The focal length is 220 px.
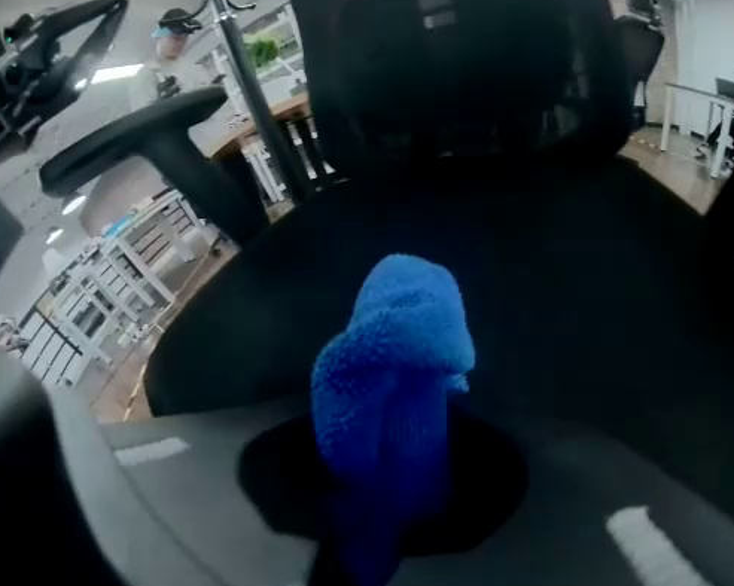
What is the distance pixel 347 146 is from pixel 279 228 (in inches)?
6.92

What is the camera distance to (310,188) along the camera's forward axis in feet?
1.79

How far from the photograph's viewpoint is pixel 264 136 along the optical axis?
0.43 metres

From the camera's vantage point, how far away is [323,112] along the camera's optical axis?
0.950 ft

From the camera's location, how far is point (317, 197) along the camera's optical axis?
0.34 metres

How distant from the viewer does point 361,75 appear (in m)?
0.23

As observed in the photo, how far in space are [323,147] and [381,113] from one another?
12.5cm

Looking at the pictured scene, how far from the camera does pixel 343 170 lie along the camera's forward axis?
365 millimetres

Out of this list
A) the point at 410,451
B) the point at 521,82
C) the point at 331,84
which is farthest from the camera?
the point at 331,84

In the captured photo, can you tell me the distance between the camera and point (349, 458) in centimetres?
6.5

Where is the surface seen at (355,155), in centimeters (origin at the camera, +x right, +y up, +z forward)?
(-2.4, 22.6, 33.2)

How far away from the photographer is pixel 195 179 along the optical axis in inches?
8.98

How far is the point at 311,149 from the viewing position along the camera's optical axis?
1.06 meters

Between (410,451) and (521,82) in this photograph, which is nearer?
(410,451)

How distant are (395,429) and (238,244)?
328mm

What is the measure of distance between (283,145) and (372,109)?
297mm

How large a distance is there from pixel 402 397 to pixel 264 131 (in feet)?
1.94

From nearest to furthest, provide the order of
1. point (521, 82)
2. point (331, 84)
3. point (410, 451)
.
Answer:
point (410, 451) → point (521, 82) → point (331, 84)

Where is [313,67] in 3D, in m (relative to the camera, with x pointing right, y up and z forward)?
(-0.091, 0.333, 0.241)

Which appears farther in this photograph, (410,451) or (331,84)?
(331,84)

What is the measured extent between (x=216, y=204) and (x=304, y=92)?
44.7cm

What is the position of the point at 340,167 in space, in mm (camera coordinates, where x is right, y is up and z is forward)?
(-51, 221, 362)

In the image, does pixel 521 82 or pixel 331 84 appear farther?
pixel 331 84
